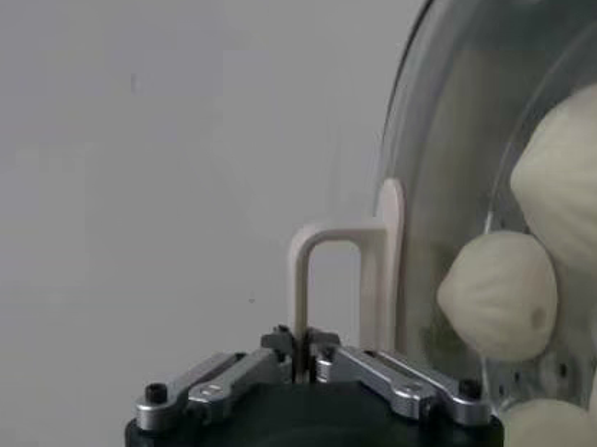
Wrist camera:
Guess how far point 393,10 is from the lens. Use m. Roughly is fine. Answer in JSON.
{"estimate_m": 0.50}
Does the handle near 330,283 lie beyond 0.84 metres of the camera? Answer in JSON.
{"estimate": false}
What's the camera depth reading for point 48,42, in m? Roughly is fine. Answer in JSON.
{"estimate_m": 0.49}
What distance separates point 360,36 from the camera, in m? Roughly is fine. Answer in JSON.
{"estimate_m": 0.50}
